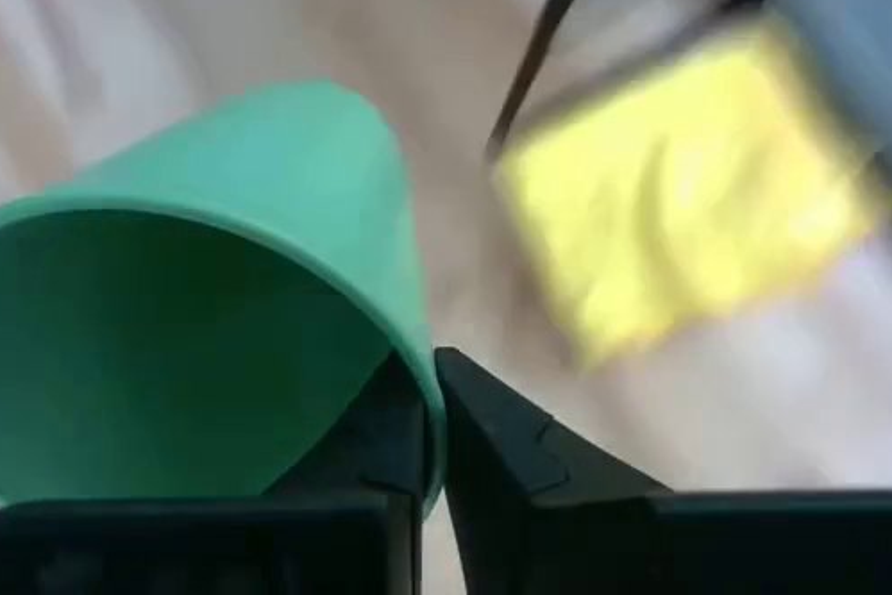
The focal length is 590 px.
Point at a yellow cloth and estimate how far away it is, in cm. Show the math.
Position in the image: (692, 192)
Endpoints: (538, 268), (834, 120)
Apparent size = sqrt((834 - 538)**2 + (268 - 120)**2) = 331 px
Real size ~ 21.2 cm
Distance = focal length * real size / apparent size = 590 * 21.2 / 331 = 37.8 cm
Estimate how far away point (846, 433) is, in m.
0.350
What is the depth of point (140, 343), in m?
0.142
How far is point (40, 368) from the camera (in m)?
0.117
